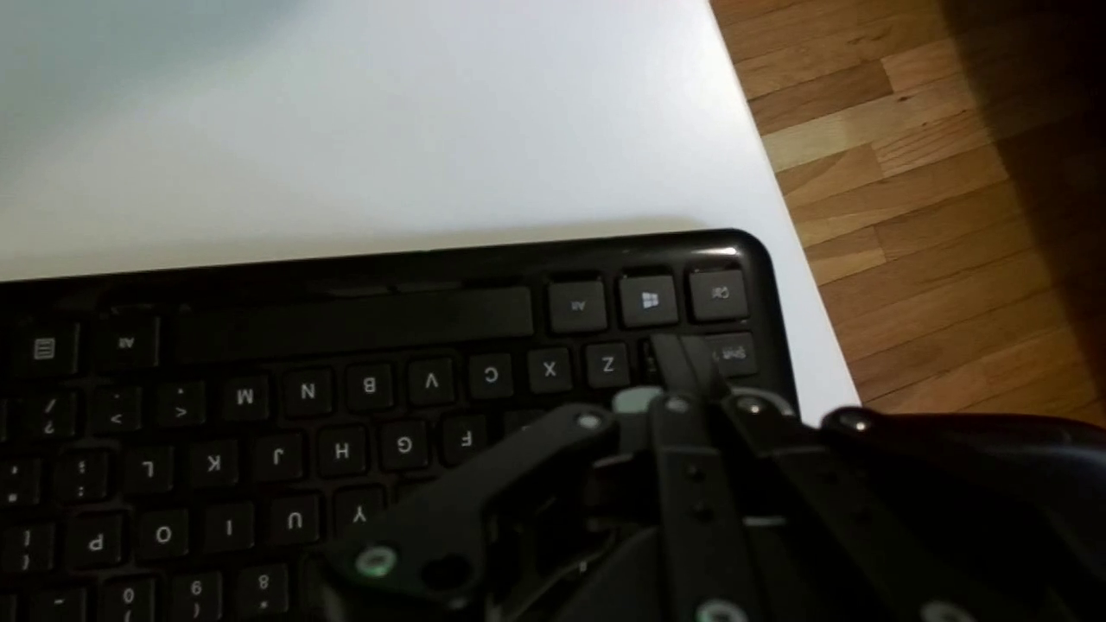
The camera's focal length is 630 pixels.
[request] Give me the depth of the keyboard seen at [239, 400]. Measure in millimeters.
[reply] roughly 196 mm
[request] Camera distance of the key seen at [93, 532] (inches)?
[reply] roughly 7.4 in
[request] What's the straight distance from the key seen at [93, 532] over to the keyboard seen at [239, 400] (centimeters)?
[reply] roughly 5.5 cm
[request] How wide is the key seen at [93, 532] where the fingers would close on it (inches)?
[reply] roughly 0.6 in
